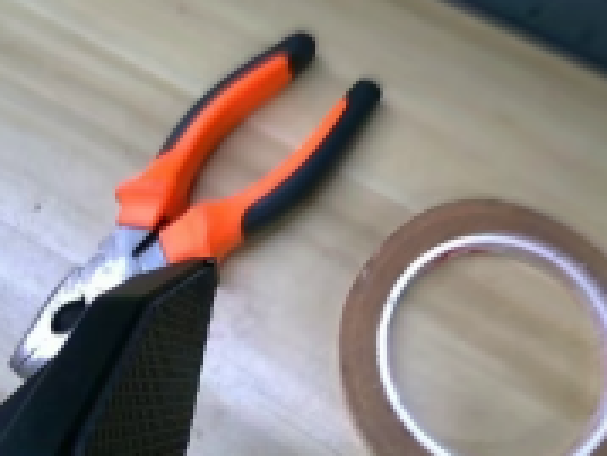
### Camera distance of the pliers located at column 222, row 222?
20.6 centimetres

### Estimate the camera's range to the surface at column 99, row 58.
24.5 centimetres

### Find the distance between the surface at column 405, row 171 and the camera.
22.5 centimetres

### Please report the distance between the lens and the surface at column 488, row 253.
21.2 centimetres

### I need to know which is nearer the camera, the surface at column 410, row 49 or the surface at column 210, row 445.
The surface at column 210, row 445

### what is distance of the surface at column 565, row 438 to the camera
18.7 centimetres

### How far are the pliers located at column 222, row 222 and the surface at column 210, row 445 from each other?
7.1 centimetres

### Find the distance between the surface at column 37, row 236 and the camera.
21.7 centimetres

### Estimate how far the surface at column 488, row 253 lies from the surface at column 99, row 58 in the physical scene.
16.9 centimetres

